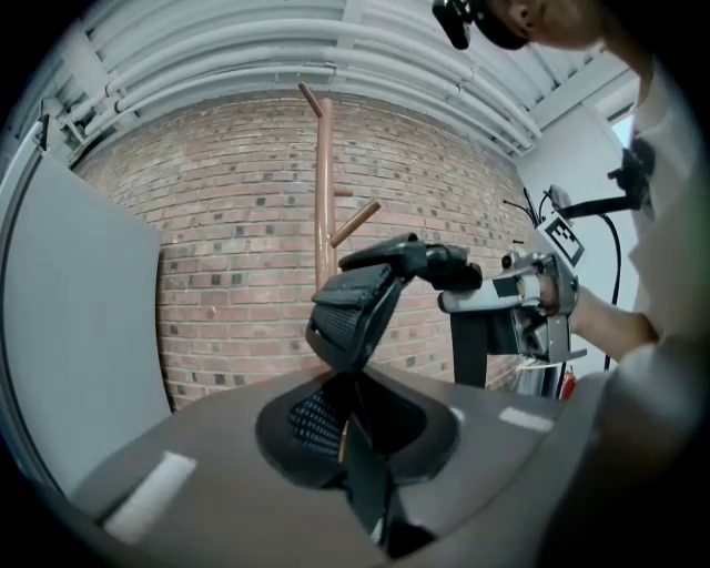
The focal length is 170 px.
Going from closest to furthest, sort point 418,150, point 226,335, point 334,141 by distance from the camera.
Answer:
point 226,335, point 334,141, point 418,150

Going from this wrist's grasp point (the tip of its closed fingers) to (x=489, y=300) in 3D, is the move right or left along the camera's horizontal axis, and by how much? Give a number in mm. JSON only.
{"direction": "right", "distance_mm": 114}

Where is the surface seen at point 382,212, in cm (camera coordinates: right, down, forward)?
(11.3, -29.3, 65.3)

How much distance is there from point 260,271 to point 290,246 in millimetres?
133

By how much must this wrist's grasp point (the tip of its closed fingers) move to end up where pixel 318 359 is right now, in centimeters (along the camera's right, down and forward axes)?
(-13.0, 20.9, 42.6)

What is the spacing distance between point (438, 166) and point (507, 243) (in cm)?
67.5

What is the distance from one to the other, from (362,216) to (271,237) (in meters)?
0.446

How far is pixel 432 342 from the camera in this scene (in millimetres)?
642

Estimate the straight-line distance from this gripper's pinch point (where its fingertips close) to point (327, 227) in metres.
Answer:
0.197

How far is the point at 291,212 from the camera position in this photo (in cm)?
56.8

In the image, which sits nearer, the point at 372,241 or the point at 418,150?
the point at 372,241

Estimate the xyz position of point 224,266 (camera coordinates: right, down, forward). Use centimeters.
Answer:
(-45.0, -5.8, 49.4)

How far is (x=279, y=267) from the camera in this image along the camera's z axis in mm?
539

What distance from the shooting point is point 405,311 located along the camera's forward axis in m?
0.627

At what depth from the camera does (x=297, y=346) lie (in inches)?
20.66

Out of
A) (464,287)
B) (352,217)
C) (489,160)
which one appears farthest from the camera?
(489,160)

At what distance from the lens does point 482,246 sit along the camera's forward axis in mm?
786

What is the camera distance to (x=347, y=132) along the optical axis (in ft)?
2.211

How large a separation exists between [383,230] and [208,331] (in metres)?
0.748

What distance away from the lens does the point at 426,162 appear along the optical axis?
0.768 metres

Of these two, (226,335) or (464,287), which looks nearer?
(464,287)

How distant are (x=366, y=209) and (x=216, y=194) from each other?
678 millimetres

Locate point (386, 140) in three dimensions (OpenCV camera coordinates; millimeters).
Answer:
(171, -764, 723)

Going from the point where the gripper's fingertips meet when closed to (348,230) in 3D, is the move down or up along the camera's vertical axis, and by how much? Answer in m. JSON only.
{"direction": "up", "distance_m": 0.130}

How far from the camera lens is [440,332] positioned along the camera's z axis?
2.157ft

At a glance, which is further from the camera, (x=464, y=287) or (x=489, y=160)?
(x=489, y=160)

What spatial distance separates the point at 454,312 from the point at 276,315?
52.0cm
